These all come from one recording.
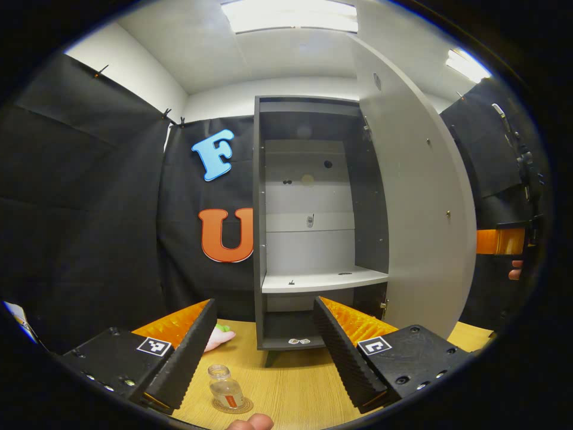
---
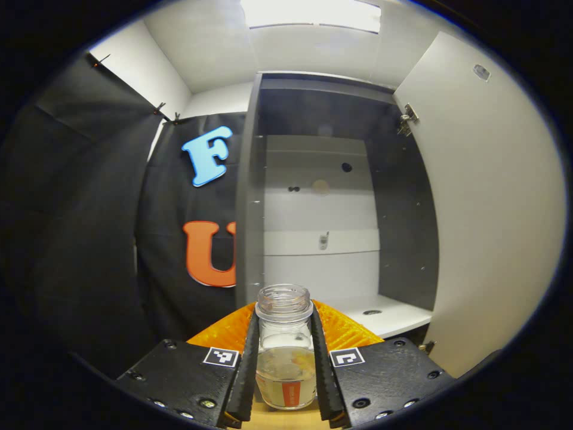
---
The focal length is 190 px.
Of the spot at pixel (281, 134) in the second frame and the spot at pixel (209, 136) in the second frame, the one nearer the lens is the spot at pixel (281, 134) in the second frame.
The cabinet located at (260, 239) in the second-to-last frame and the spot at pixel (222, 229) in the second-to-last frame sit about 20.3 inches from each other.
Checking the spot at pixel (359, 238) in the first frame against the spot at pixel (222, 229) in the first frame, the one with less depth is the spot at pixel (359, 238) in the first frame.
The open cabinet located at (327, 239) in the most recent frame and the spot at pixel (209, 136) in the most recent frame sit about 32.1 inches from each other.
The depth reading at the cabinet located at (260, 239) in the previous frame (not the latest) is 17.1 inches.
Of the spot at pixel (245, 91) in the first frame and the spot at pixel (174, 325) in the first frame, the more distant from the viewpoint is the spot at pixel (245, 91) in the first frame.
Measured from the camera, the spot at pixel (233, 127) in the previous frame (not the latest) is 41.5 inches away.
